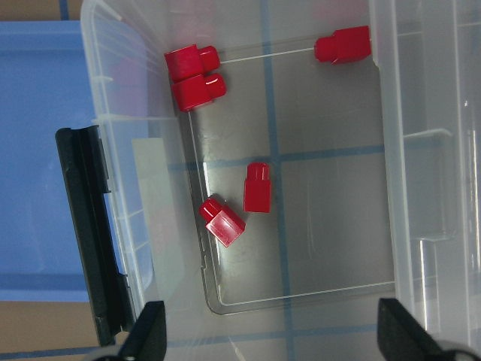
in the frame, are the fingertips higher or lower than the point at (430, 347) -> higher
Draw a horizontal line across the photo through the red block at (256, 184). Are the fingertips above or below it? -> below
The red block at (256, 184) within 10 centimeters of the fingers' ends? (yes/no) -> no
